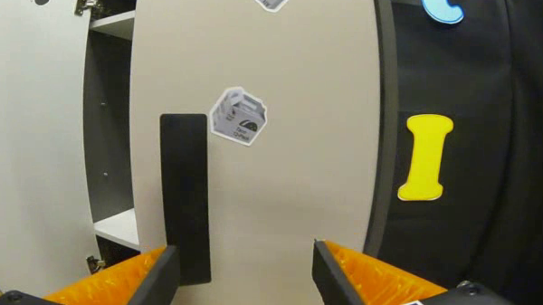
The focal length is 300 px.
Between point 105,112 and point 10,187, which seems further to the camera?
point 105,112

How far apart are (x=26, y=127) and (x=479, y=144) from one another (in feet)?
3.868

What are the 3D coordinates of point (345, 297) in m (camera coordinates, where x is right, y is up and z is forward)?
(0.030, -0.065, 0.098)

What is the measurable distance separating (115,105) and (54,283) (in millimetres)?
442

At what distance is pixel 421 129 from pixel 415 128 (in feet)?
0.067

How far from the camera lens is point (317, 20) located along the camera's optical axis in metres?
0.282

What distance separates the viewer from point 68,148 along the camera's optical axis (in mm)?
424

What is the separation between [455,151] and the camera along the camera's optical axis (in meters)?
0.814

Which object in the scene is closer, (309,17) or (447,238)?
(309,17)

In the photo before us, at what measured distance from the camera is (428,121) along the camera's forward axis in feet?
2.697

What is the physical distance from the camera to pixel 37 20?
309mm

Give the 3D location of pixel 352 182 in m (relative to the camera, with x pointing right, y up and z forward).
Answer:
(0.092, -0.040, 0.316)

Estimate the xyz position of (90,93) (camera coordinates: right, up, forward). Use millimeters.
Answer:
(-349, 122, 468)

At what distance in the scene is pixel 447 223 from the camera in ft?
2.812

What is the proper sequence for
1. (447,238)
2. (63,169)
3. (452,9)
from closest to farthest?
1. (63,169)
2. (452,9)
3. (447,238)

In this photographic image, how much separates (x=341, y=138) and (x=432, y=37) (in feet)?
2.478

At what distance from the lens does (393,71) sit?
301mm

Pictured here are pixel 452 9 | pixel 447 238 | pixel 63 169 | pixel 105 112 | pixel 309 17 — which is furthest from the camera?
pixel 447 238

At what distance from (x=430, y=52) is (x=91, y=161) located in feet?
3.259

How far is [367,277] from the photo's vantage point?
0.361 ft

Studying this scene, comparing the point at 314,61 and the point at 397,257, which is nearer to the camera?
the point at 314,61

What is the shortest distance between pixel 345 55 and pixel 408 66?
652 millimetres

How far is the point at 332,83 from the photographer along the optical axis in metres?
0.296
